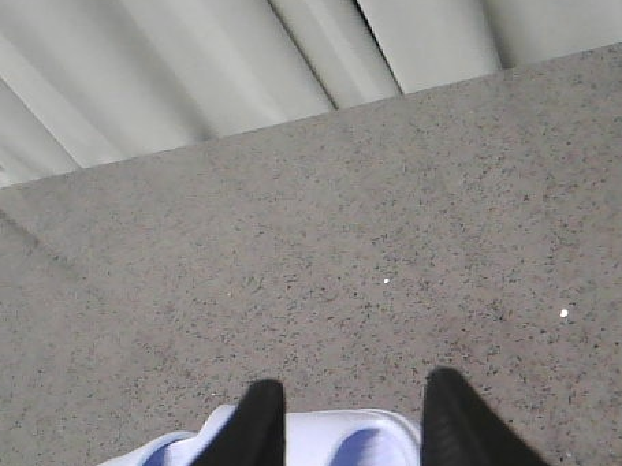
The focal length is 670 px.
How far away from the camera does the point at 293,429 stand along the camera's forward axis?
1.028ft

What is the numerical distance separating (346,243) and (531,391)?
0.666 ft

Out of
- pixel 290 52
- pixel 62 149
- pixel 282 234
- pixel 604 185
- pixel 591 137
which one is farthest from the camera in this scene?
pixel 62 149

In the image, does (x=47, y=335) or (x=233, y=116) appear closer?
(x=47, y=335)

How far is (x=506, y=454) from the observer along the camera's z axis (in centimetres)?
8.3

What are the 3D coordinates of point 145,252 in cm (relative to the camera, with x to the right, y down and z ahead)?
(-16.0, 1.9, 66.5)

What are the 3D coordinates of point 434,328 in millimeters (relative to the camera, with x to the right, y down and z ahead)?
(78, 61, 421)

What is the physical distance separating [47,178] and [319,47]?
0.469 metres

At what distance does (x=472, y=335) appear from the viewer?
402 millimetres

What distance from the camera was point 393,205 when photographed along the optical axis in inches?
20.59

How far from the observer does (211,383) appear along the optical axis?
1.611 ft

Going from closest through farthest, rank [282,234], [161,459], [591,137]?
[161,459] → [591,137] → [282,234]

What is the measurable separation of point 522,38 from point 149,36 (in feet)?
1.168

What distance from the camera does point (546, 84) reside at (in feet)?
1.743

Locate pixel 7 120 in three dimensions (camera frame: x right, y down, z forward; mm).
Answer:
(-359, -133, 830)

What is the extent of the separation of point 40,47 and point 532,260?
1.809ft

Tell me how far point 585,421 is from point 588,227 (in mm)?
133

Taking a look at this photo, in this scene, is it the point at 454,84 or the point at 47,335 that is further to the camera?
the point at 47,335

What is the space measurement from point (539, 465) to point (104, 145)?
0.794m

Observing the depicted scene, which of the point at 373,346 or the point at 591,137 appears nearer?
the point at 373,346

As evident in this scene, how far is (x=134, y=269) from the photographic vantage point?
25.65 inches

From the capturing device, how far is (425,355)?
0.409 metres

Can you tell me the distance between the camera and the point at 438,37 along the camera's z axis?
0.561 metres
